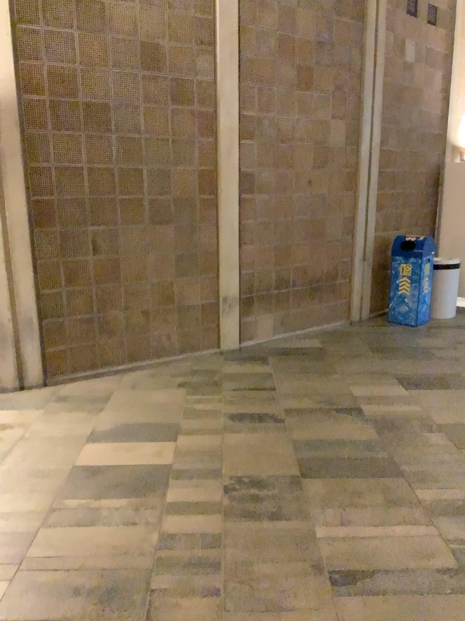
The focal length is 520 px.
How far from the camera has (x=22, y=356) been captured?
430 centimetres

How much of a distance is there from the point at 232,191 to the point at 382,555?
3492mm

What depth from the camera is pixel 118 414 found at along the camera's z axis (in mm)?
3840

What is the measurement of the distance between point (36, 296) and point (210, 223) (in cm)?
172

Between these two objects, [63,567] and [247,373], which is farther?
[247,373]

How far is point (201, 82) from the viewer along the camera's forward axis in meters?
4.63

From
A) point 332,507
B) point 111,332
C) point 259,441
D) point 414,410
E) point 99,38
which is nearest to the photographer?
point 332,507

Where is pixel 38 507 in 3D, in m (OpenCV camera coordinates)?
(-1.02, 1.07, 2.74)

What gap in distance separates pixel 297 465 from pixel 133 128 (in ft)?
9.98

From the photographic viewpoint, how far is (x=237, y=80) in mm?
4832

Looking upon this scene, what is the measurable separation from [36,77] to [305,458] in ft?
11.1

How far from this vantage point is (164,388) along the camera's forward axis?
434 centimetres

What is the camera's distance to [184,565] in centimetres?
231

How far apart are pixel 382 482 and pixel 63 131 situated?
11.3 ft

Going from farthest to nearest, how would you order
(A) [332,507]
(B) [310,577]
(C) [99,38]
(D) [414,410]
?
(C) [99,38] > (D) [414,410] > (A) [332,507] > (B) [310,577]

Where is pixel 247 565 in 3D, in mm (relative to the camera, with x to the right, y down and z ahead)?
(69, 1164, 2309)

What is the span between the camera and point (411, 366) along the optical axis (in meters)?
4.73

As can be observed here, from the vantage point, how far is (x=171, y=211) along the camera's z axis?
4.72 m

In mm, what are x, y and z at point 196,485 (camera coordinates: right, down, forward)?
(-200, 1024, 2928)

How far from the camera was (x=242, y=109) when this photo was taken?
4918mm

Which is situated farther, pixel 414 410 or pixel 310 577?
pixel 414 410

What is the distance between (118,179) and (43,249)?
87cm

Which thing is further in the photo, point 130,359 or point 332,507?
point 130,359
